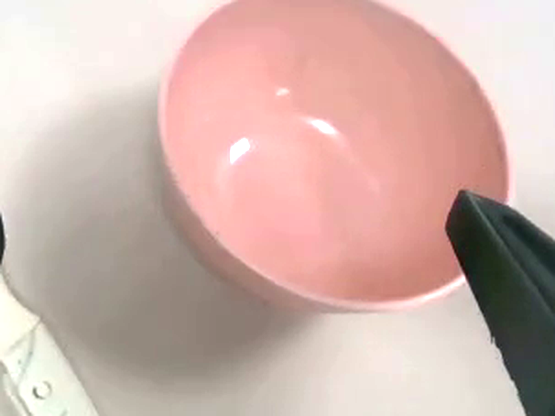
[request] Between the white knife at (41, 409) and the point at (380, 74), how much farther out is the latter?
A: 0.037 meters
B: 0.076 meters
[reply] B
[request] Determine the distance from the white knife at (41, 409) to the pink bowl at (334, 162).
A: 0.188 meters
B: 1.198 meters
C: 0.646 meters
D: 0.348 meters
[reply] A
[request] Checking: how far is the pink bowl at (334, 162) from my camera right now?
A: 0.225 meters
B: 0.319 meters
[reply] B
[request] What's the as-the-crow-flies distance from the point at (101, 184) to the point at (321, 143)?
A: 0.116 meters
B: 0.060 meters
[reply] A
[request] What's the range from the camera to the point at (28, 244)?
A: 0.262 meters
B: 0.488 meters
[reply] A
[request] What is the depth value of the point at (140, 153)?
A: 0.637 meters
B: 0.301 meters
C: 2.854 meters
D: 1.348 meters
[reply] B
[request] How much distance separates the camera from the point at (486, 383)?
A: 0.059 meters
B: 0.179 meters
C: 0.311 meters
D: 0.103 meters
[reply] C
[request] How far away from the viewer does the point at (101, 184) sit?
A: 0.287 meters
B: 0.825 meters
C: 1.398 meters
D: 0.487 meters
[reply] A
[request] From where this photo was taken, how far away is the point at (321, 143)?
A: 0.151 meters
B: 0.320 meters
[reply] B
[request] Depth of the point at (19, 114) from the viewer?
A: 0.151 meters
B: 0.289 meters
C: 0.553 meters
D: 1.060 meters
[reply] B
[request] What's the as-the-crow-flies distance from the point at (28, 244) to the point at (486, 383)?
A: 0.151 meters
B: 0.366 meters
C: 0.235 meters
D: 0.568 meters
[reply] C
